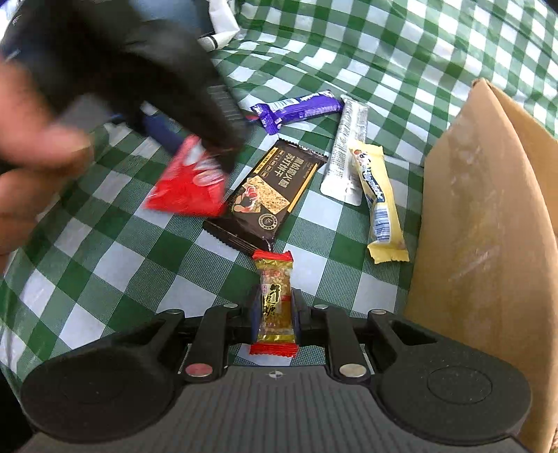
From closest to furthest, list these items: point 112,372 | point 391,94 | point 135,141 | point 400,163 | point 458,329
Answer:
1. point 112,372
2. point 458,329
3. point 135,141
4. point 400,163
5. point 391,94

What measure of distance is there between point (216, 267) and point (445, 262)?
0.519 ft

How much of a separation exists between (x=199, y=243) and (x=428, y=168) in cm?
24.3

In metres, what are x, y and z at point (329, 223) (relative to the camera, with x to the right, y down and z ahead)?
(0.044, -0.008, 0.212)

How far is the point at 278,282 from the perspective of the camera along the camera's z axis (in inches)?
5.59

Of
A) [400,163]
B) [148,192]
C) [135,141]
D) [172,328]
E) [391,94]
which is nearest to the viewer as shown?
[172,328]

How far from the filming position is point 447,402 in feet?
0.126

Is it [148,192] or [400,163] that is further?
[400,163]

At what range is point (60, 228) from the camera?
17.3 centimetres

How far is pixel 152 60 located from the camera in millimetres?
74

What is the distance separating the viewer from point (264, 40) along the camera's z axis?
394 millimetres

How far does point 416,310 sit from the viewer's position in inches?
6.26

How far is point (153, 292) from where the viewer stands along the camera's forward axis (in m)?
0.163

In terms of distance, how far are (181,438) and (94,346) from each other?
0.136ft

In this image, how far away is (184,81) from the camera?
0.089 m

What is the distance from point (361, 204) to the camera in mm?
227

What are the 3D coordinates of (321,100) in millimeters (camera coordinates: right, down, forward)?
(51, -153, 268)

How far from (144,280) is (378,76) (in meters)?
0.445

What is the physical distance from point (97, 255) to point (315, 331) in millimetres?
172

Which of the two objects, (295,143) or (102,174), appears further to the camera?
(295,143)

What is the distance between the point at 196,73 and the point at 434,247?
0.190 meters

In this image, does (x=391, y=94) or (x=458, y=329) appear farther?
(x=391, y=94)

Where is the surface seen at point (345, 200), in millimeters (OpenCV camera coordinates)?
(62, -30, 227)
